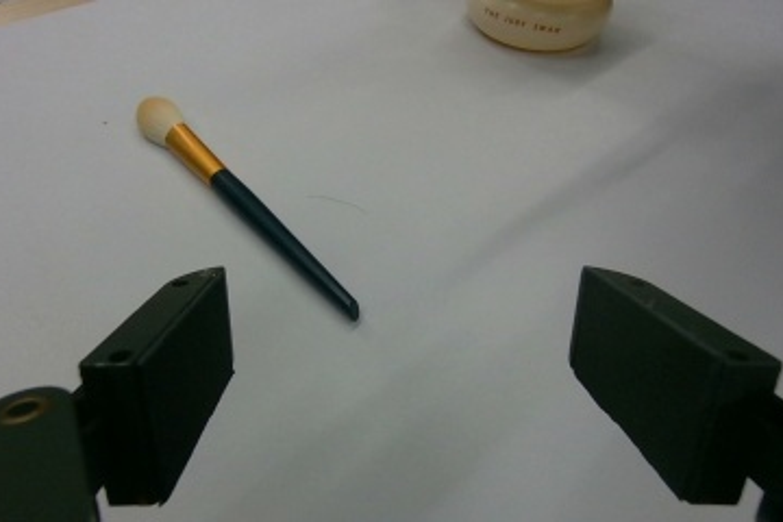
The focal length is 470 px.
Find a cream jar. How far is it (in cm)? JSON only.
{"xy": [540, 20], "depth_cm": 31.0}
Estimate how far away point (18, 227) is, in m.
0.22
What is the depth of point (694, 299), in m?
0.21
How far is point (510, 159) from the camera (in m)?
0.27
